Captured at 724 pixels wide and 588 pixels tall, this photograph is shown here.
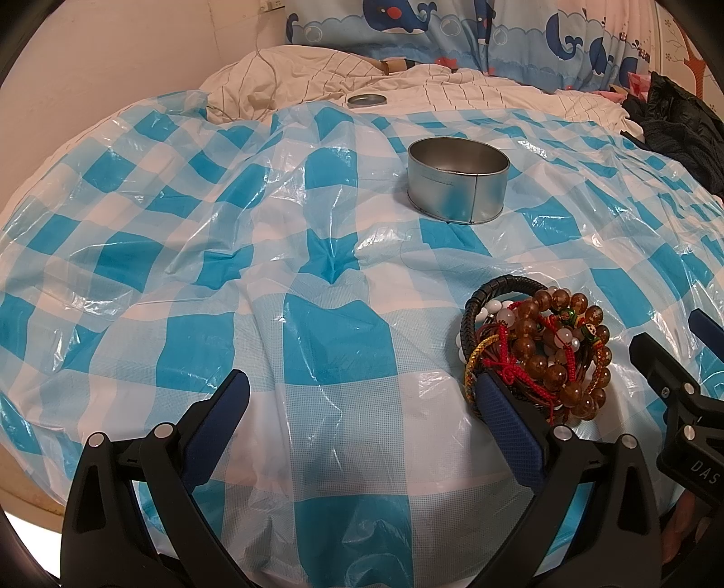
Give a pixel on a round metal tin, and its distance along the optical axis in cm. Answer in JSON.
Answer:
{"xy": [457, 187], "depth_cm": 20.7}

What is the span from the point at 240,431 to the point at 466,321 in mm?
129

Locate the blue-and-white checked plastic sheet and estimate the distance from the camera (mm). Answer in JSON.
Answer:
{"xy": [335, 343], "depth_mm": 139}

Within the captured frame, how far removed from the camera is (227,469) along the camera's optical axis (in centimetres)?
11.4

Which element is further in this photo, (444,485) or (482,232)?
(482,232)

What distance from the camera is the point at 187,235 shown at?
0.231m

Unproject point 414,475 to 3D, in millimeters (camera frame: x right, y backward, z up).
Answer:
(23, -100, -77)

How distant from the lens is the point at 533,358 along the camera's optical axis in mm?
108

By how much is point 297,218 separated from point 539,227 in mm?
227

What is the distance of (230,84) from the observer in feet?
1.734

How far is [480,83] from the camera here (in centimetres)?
67.1

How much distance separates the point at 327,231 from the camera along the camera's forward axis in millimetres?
246

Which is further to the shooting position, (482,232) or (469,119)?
(469,119)

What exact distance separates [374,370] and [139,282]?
9.07 inches

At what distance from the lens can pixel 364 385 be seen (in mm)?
127

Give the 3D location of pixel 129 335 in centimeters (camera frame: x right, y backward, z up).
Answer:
(-17.0, -15.3, -3.0)

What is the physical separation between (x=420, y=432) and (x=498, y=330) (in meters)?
0.064

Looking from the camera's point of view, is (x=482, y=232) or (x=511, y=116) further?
(x=511, y=116)

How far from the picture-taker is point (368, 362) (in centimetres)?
13.2
